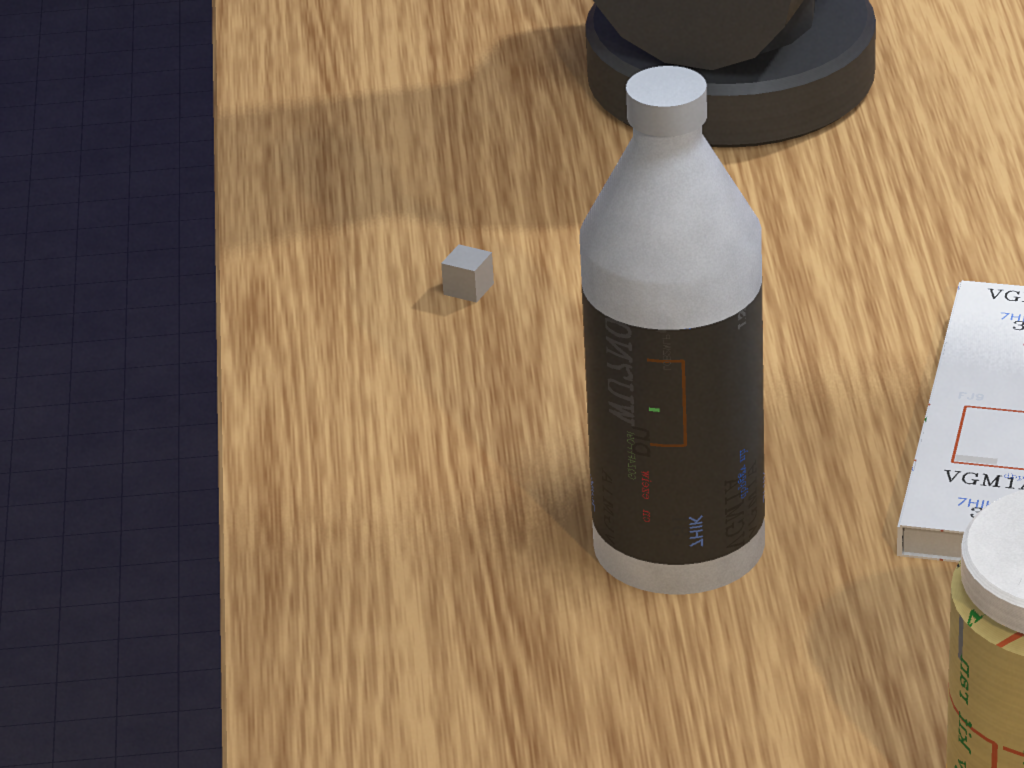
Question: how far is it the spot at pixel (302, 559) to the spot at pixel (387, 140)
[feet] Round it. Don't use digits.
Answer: one foot

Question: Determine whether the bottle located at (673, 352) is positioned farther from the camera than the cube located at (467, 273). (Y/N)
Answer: N

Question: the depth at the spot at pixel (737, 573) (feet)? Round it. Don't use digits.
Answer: five feet

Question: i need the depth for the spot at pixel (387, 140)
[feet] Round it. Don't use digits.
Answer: six feet

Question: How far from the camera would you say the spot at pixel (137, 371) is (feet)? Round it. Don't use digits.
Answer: eleven feet

